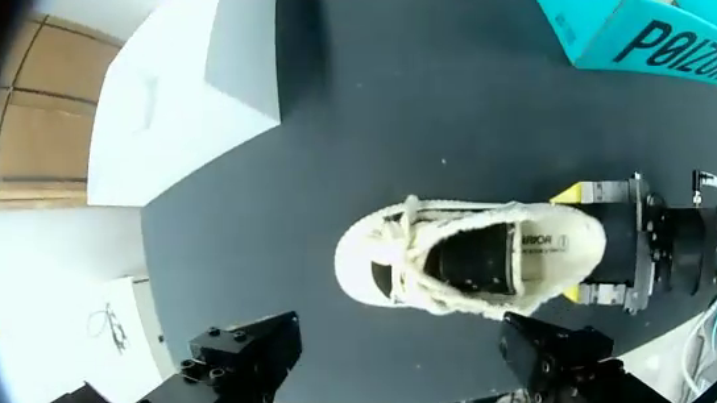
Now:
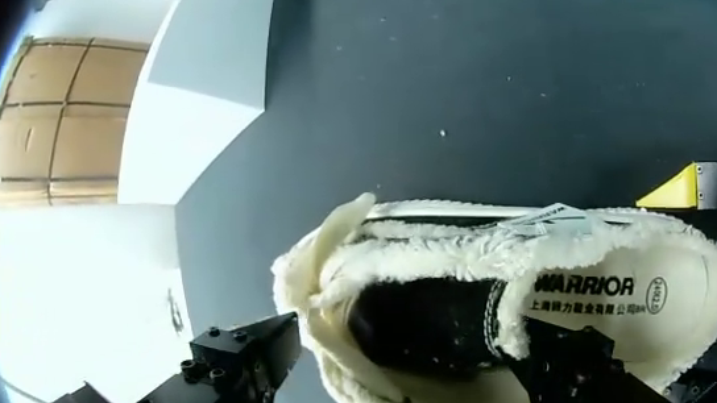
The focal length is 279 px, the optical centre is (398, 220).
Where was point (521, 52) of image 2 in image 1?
[491, 113]
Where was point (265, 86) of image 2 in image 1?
[279, 100]
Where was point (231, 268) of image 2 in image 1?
[234, 264]
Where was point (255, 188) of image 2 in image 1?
[269, 191]
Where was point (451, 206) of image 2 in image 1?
[457, 203]
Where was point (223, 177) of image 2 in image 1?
[221, 179]
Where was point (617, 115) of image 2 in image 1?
[543, 154]
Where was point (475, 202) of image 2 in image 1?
[467, 200]
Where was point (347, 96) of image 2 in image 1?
[368, 125]
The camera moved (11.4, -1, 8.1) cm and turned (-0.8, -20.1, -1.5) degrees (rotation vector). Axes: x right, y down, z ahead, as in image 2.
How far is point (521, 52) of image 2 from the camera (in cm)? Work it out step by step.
Same point in image 1: (491, 113)
Lens distortion: too large to triangulate
Estimated depth ≈ 13.9 cm
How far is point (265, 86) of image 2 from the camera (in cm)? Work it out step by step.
Same point in image 1: (279, 100)
Lens distortion: too large to triangulate
Estimated depth ≈ 26.6 cm
